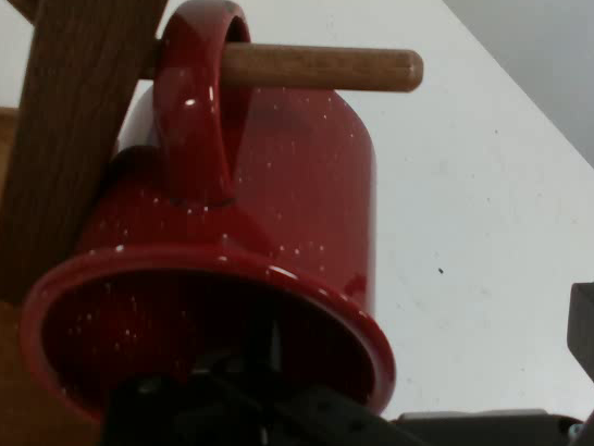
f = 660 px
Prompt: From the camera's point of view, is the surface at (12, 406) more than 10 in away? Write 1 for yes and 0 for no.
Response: 0

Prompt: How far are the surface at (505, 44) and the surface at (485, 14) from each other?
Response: It comes to 47 mm.

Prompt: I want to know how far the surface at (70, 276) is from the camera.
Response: It's 149 mm away.

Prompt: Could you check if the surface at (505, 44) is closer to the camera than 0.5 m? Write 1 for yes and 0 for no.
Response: 0

